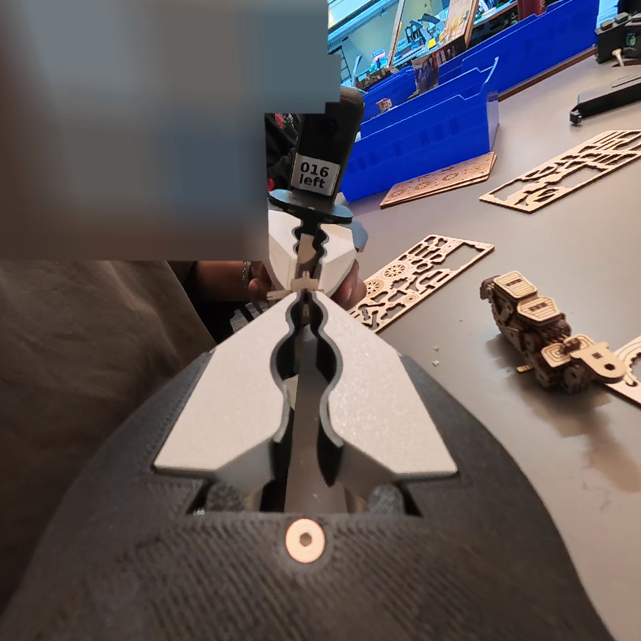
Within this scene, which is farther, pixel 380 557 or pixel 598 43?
pixel 598 43

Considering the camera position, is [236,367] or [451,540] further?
[236,367]

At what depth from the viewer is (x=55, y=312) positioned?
0.668 feet

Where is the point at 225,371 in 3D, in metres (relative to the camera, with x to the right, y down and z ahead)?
(-0.027, 0.014, 0.087)

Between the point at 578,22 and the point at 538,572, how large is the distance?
1.093 meters

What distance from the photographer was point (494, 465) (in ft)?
0.219

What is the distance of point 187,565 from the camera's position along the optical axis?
46mm

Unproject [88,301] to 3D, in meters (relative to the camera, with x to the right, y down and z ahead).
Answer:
(-0.176, -0.015, 0.232)

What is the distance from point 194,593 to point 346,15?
6.828 m

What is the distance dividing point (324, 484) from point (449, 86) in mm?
751

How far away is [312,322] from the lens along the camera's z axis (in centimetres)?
12.8

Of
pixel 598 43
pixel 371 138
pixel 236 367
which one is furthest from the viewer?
pixel 598 43

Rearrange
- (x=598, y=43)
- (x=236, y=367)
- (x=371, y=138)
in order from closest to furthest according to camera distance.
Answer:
(x=236, y=367)
(x=371, y=138)
(x=598, y=43)

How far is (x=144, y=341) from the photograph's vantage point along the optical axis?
0.270 meters

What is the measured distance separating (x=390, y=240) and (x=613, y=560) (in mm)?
374

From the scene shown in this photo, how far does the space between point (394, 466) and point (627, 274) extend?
0.266 meters

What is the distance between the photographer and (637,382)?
0.174 meters

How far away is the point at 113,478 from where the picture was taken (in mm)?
60

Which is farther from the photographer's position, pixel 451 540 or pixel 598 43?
pixel 598 43

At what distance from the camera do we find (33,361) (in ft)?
0.582

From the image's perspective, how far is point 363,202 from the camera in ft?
2.051

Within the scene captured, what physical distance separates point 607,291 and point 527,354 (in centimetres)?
8.8

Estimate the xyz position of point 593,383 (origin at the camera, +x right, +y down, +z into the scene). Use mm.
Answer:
(152, 35, 185)
